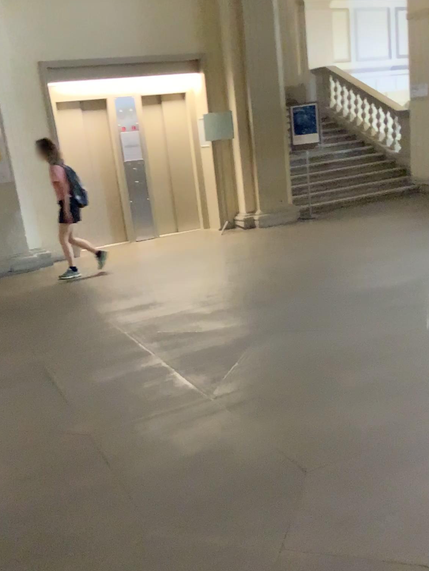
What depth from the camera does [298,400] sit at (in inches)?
132

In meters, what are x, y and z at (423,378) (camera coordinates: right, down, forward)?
(1.21, 0.54, 3.46)

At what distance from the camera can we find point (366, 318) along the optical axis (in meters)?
4.53

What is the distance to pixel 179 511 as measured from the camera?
2459 mm

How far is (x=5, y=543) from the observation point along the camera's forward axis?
2.40 metres

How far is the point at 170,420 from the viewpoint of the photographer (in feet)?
10.8

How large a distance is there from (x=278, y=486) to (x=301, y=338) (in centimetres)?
183

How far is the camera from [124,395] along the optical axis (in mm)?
3699

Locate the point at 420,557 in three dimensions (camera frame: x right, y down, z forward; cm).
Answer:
(71, 93, 204)

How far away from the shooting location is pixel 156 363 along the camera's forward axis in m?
4.15

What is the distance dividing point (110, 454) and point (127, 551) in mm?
784

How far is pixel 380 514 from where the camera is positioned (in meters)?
2.29

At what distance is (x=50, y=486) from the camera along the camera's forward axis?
109 inches

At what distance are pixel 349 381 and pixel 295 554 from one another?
60.2 inches

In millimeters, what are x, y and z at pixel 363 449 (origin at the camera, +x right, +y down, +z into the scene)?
(692, 761, 2770)
